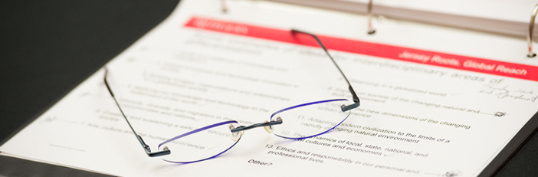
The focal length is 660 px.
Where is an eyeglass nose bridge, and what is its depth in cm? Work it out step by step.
Pixel: (257, 125)
Opposite edges: (231, 130), (281, 122)
Size in the image = √((281 - 231)² + (130 - 122)²) = 51 px
Actual size ≈ 3.1 cm
Depth = focal length · actual size / size in the image = 660 · 3.1 / 51 = 40.1 cm
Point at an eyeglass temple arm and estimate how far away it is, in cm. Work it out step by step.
Pixel: (130, 126)
Opposite edges: (104, 68), (155, 156)
Size in the image = √((155 - 104)² + (156 - 68)²) = 102 px
Actual size ≈ 6.0 cm
Depth = focal length · actual size / size in the image = 660 · 6.0 / 102 = 38.8 cm
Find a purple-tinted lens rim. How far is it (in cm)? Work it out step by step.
Pixel: (309, 104)
Opposite edges: (269, 119), (350, 112)
Size in the image = √((350 - 269)² + (119 - 112)²) = 81 px
Actual size ≈ 5.0 cm
Depth = focal length · actual size / size in the image = 660 · 5.0 / 81 = 40.7 cm
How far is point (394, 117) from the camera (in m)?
0.403
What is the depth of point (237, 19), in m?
0.530
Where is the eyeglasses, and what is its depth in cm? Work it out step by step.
Pixel: (233, 131)
Opposite edges: (143, 147), (359, 103)
Size in the image = √((359 - 143)² + (147 - 103)²) = 220 px
Actual size ≈ 13.4 cm
Depth = focal length · actual size / size in the image = 660 · 13.4 / 220 = 40.2 cm
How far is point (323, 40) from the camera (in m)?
0.489
